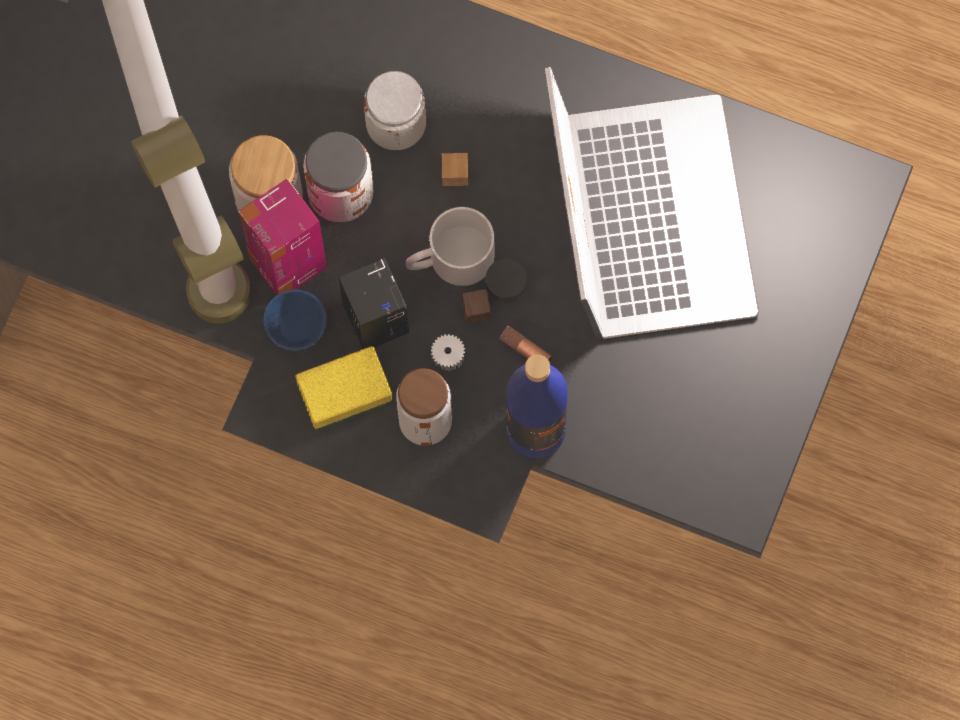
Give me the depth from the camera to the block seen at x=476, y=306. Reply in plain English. The camera is 481cm from the block seen at x=476, y=306.
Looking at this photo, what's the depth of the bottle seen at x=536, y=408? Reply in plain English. Roughly 459cm from the viewpoint.
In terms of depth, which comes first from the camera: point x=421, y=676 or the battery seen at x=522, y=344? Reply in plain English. The battery seen at x=522, y=344 is closer to the camera.
